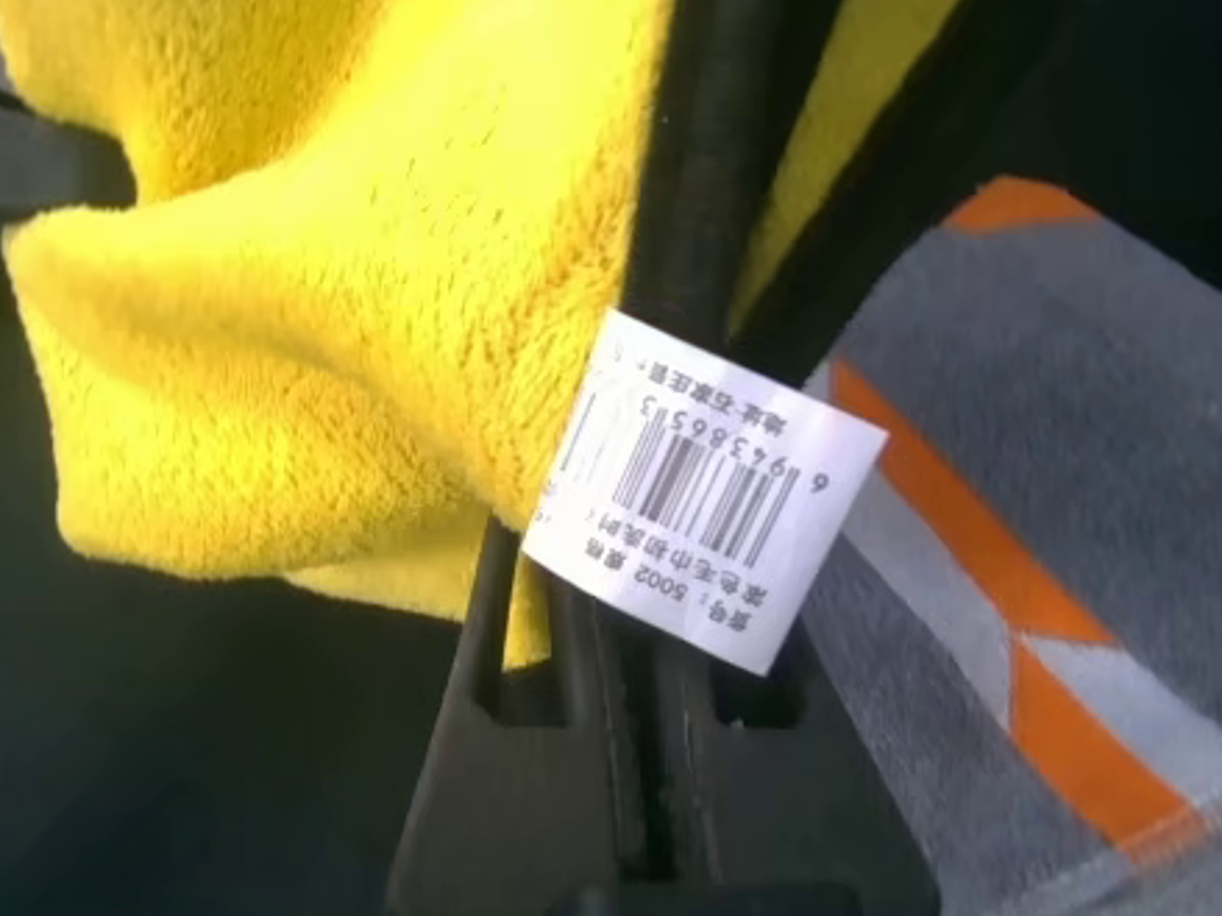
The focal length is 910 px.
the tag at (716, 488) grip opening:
25 millimetres
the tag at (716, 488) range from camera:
77 millimetres
